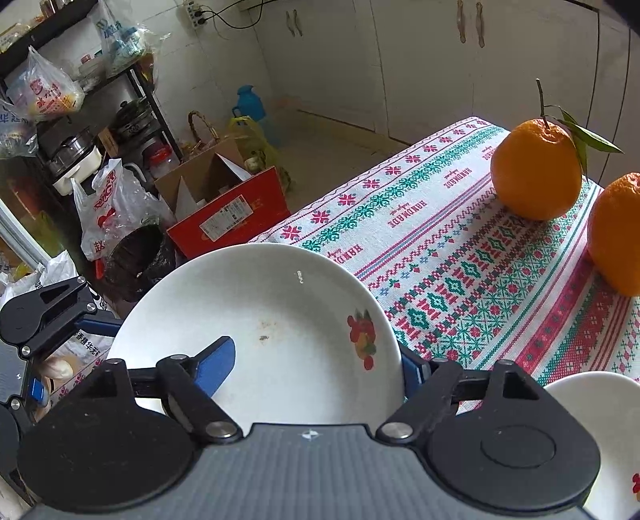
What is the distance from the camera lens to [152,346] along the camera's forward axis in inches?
6.39

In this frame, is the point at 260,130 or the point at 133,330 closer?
the point at 133,330

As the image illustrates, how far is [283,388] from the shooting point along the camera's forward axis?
0.15 metres

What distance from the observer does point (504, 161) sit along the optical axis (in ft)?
0.57

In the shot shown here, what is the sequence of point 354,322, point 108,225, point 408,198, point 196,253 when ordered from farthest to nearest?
point 108,225
point 196,253
point 408,198
point 354,322

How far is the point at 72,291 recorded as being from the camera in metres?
0.17

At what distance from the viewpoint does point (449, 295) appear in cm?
17.4

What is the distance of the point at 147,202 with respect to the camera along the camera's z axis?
941 mm

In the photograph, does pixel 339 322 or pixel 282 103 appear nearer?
pixel 339 322

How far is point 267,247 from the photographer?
6.71 inches

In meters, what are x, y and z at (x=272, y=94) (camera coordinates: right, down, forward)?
(-0.218, -1.060, 1.514)

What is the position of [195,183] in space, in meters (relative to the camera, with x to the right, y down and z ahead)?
(-0.378, -0.301, 0.901)

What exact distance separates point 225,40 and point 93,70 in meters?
0.76

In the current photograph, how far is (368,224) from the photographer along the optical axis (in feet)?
0.72

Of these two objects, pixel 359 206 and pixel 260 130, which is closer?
pixel 359 206

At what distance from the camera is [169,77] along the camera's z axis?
45.43 inches

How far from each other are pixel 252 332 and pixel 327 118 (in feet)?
4.72

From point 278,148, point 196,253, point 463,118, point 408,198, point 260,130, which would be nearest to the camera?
point 408,198

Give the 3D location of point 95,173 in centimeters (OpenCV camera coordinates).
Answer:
(-86.2, -40.8, 92.2)

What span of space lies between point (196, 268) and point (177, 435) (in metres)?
0.14

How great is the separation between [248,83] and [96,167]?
3.166 ft

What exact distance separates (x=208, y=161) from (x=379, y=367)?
0.93m

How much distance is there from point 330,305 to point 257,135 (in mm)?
1093
